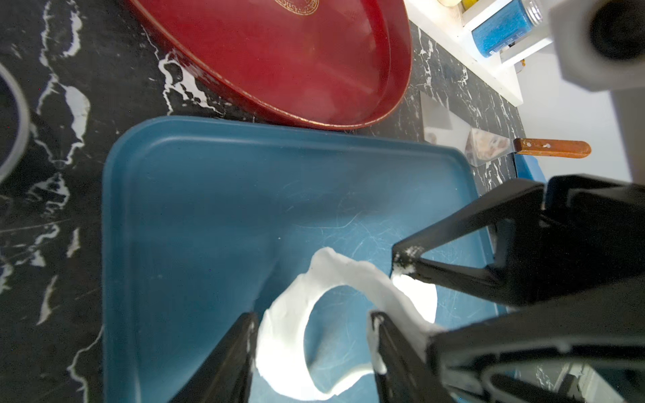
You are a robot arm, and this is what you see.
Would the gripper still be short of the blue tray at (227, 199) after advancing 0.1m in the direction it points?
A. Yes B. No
B
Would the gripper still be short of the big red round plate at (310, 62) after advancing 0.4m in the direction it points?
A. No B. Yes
A
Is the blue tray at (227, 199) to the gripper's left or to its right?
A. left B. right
A
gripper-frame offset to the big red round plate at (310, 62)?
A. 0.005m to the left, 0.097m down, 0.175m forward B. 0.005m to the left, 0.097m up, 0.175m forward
B
